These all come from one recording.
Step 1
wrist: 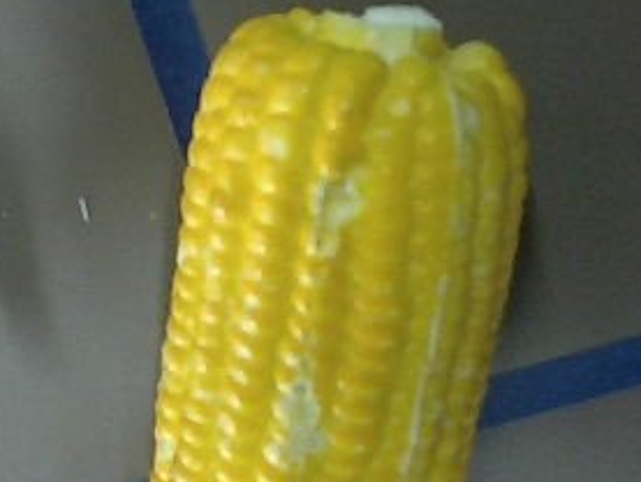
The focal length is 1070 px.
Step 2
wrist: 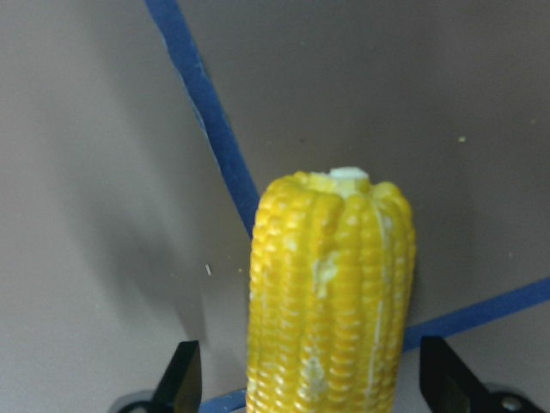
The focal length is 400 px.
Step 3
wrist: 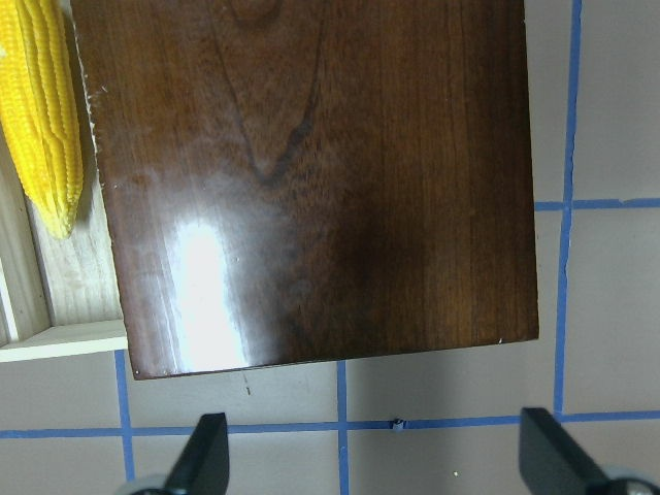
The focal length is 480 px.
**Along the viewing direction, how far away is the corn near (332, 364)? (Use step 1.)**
Around 15.1 cm

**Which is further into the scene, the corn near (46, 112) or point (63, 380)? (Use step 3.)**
Point (63, 380)

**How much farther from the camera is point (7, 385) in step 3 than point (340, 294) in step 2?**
41.5 cm

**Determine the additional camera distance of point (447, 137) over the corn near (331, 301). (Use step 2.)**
Around 3.7 cm

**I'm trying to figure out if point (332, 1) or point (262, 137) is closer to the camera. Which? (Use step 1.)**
Point (262, 137)

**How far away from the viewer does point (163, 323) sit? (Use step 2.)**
Around 16.2 cm

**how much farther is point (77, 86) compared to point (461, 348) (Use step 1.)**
Around 2.6 cm

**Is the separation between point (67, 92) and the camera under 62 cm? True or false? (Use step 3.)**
True

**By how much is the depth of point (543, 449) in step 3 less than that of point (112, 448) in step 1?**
7.7 cm

